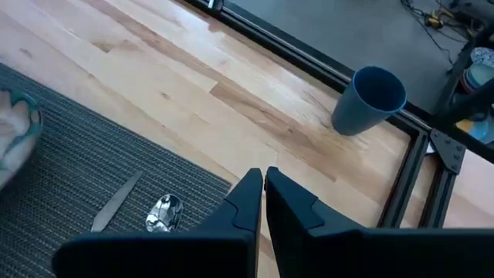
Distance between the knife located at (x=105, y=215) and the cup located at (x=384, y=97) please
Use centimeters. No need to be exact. 44 cm
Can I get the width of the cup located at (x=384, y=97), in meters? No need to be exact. 0.07 m
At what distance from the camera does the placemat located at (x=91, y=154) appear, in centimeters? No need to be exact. 37 cm
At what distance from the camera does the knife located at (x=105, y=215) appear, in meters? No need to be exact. 0.33 m
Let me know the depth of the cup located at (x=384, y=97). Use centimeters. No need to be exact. 38 cm
